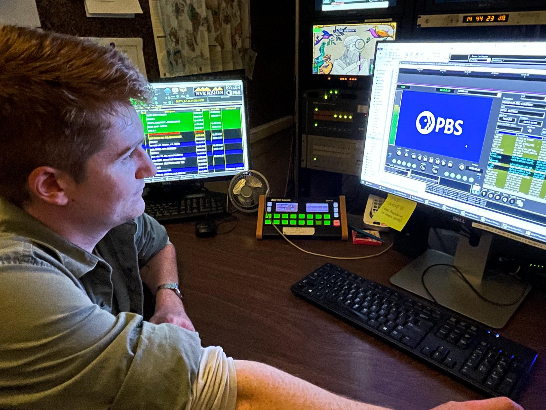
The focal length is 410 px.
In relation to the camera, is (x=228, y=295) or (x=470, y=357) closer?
(x=470, y=357)

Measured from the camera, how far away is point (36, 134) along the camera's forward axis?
0.60 m

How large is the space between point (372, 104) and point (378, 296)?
483 mm

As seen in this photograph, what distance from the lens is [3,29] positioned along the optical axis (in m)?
0.64

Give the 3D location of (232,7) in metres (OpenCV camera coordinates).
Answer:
(-0.21, -1.03, 2.12)

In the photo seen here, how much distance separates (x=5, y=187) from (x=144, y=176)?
0.23 m

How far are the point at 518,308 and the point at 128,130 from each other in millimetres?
857

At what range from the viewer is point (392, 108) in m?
0.99

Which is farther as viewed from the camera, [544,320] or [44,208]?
[544,320]

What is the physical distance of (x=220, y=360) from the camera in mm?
608

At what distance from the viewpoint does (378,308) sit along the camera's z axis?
84 centimetres

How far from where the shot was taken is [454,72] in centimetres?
86

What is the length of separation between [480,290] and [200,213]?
83 cm

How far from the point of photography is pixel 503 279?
0.95 metres

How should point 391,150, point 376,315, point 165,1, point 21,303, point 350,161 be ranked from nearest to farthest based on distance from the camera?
point 21,303, point 376,315, point 391,150, point 165,1, point 350,161

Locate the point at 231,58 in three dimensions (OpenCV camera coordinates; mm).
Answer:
(-223, -786, 2172)

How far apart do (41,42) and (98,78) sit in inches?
3.9

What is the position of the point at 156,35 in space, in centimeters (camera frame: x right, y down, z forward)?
(-48, -69, 166)

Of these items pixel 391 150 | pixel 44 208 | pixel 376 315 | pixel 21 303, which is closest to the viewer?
pixel 21 303

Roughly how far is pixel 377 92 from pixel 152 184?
2.63ft

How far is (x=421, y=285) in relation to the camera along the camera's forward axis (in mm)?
931

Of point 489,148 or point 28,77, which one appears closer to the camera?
point 28,77

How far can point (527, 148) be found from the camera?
783 millimetres
